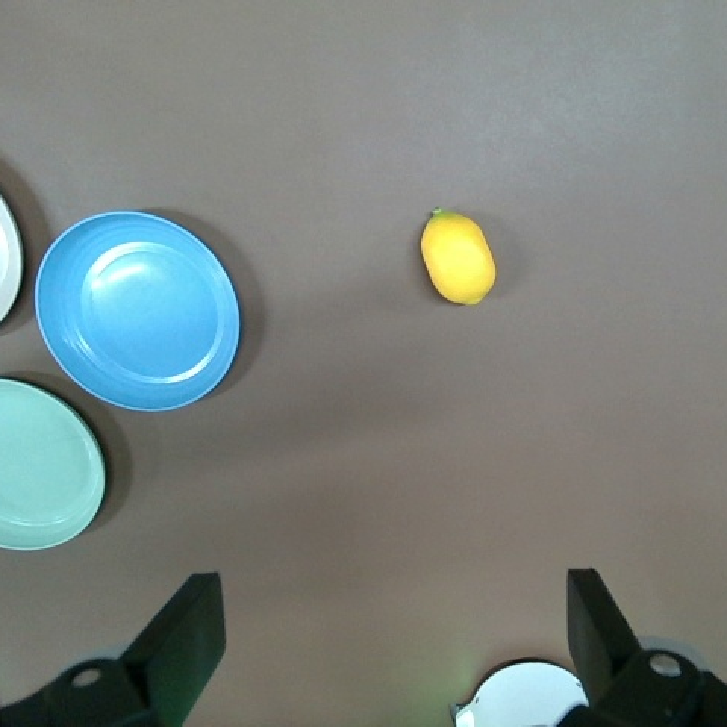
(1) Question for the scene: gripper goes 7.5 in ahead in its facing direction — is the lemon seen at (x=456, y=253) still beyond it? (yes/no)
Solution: Yes
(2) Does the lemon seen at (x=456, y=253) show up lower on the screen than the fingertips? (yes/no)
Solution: No
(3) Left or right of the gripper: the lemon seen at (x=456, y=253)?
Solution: Right
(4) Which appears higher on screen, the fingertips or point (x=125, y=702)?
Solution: The fingertips
